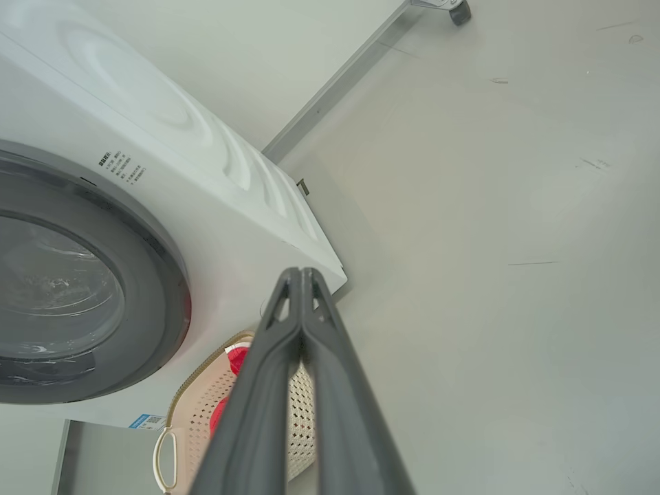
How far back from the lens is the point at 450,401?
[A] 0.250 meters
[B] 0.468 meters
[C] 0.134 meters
[B]
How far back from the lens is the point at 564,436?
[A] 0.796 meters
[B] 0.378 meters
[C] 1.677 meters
[B]
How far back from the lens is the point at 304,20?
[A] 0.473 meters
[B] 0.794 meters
[B]
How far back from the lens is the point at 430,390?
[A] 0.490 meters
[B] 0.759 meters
[A]
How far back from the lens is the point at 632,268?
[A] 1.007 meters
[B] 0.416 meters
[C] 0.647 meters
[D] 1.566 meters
[B]
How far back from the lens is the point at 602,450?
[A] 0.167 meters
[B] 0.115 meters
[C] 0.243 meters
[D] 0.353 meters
[D]
